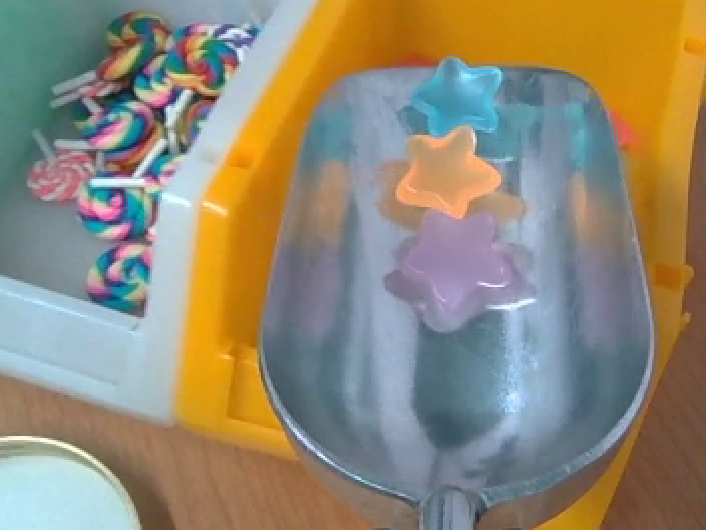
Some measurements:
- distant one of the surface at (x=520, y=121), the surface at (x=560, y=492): surface at (x=520, y=121)
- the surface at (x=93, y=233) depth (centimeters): 29.2
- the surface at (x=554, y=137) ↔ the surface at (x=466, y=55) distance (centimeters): 16.5
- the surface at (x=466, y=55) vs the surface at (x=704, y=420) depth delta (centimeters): 4.4
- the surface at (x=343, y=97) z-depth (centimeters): 14.6
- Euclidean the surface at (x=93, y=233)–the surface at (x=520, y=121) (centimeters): 19.6
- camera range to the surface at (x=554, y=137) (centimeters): 13.6
